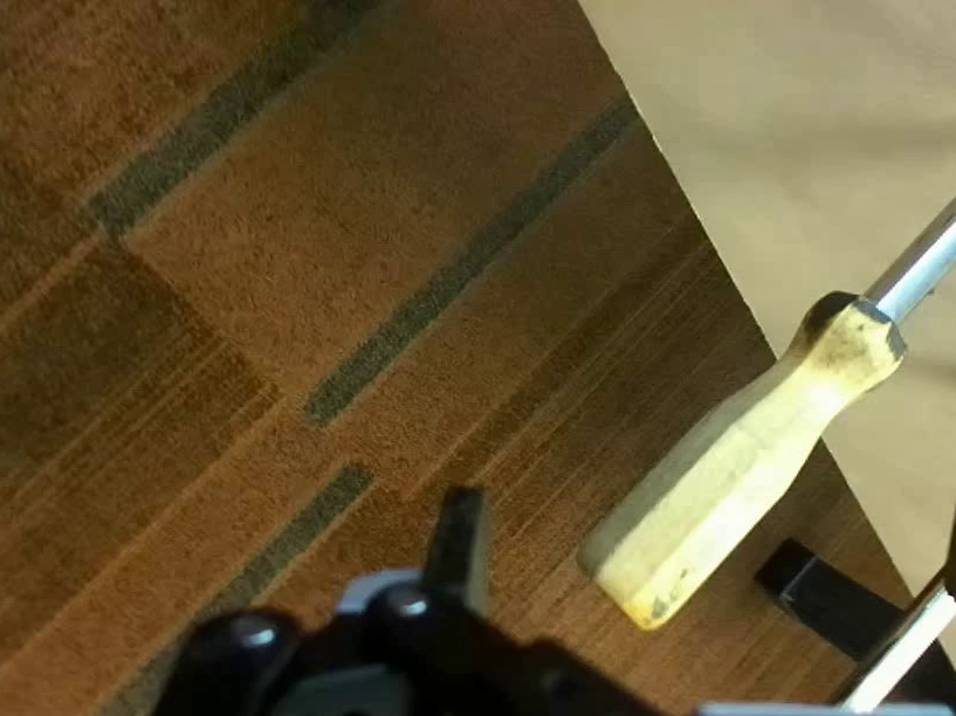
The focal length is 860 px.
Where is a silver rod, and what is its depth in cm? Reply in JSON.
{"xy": [909, 279], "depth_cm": 28.8}
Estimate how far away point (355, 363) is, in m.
1.097
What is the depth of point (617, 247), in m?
1.234
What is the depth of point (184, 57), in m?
0.889
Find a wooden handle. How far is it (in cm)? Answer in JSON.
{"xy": [717, 481], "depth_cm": 26.2}
